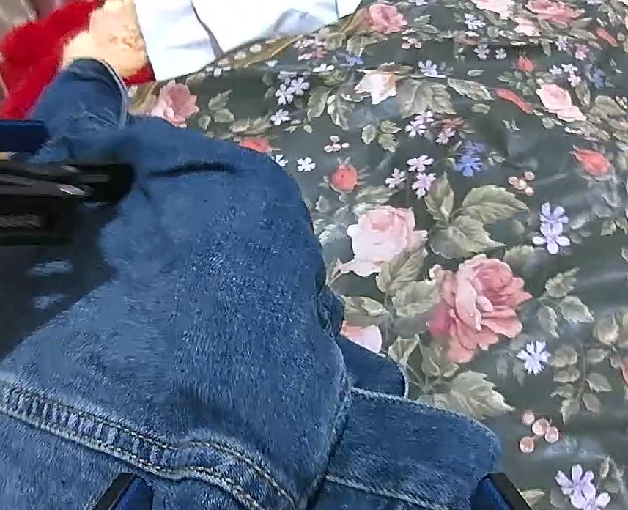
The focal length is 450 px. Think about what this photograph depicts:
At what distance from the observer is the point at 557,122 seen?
275 millimetres

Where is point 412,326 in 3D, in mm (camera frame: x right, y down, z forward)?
(49, 34, 216)

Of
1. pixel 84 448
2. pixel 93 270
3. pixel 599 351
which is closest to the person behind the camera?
pixel 84 448

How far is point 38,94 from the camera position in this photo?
0.387 meters

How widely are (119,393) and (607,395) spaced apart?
0.188 m

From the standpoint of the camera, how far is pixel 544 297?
19.6 centimetres

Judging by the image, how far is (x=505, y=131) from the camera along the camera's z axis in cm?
25.0

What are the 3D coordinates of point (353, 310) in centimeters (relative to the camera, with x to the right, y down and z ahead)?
(2.1, 2.9, 23.2)

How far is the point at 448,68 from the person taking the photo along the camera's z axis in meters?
0.372

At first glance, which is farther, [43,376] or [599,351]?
[599,351]

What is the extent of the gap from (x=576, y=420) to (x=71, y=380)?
0.628ft

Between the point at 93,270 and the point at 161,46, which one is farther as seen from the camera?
the point at 161,46

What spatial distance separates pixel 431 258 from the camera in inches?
9.25

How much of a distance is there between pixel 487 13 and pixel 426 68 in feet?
0.472

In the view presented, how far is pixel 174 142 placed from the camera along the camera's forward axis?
0.180m

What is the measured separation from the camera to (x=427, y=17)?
16.24 inches

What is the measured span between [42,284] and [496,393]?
19.2cm

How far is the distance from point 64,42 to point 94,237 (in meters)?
0.399

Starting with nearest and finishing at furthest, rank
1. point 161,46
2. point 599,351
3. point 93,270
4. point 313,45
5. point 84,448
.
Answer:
point 84,448, point 93,270, point 599,351, point 313,45, point 161,46

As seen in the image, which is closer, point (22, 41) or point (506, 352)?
point (506, 352)

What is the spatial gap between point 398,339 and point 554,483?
0.101 metres

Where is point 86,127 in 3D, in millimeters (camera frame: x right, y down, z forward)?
(-111, -69, 200)

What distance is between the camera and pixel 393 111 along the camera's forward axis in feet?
0.960
